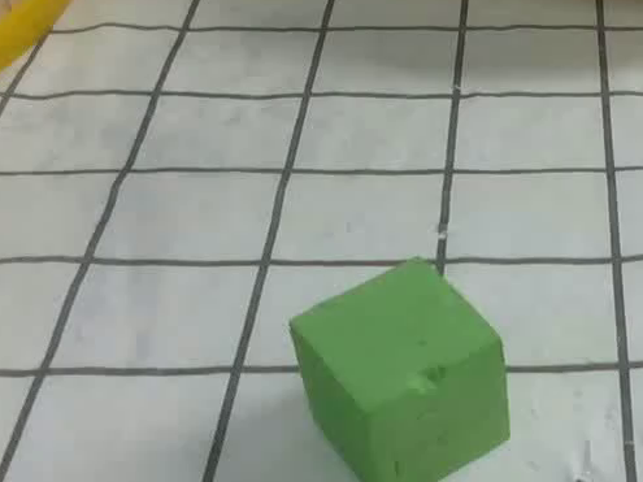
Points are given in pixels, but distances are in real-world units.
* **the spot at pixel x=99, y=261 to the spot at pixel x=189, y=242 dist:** 2.4 cm
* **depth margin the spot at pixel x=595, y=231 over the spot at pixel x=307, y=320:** 6.5 cm
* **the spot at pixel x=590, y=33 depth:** 39.7 cm
